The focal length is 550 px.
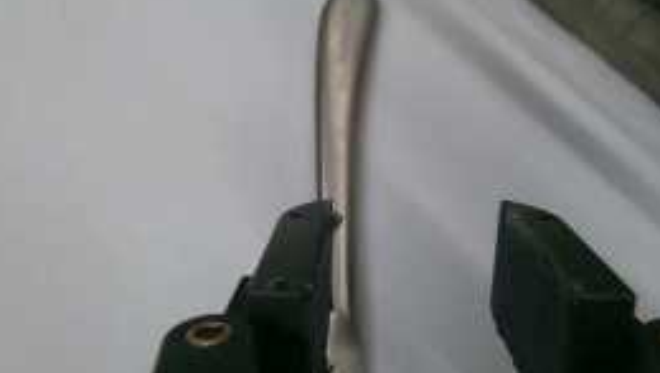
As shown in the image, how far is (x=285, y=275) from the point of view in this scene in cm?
7.8

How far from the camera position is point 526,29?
0.575ft

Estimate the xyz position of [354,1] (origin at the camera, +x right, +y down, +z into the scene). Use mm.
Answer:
(8, -59, 179)

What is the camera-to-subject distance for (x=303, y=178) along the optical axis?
6.61 inches

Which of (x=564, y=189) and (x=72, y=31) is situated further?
(x=72, y=31)

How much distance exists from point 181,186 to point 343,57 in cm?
6.4

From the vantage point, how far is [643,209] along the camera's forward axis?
15.5 cm

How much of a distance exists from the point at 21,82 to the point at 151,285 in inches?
3.29

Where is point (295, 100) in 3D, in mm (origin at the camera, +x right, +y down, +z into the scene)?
(-11, -27, 176)

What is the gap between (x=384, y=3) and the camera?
183 millimetres

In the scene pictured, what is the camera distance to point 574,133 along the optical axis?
164mm

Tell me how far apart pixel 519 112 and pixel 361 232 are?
61 millimetres

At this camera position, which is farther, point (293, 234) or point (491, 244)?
point (491, 244)

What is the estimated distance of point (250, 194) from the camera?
0.553ft

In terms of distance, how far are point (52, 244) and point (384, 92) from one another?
0.111 m

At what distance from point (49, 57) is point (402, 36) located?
0.384 feet

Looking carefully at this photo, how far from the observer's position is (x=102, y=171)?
0.175 meters

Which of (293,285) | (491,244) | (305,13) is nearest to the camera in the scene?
(293,285)

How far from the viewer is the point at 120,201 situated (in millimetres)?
172

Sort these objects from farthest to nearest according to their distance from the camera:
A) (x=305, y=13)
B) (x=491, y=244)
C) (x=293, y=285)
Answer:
(x=305, y=13), (x=491, y=244), (x=293, y=285)

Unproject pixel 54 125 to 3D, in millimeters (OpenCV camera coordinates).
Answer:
(-88, -19, 182)

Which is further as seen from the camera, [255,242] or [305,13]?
[305,13]
